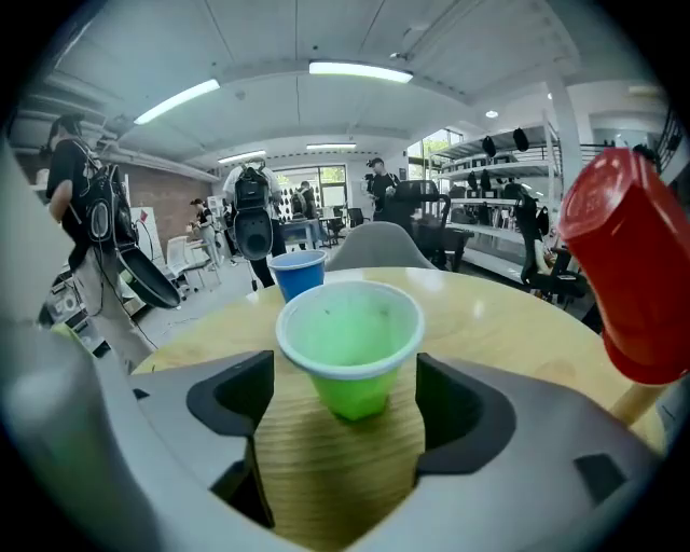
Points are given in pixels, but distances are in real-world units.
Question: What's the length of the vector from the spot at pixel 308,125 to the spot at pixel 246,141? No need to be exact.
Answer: approx. 5 ft

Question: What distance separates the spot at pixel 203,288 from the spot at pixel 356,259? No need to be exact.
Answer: approx. 10 ft

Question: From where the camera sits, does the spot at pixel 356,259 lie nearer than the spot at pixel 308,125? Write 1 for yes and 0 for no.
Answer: 1

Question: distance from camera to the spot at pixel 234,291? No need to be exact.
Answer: approx. 7 ft

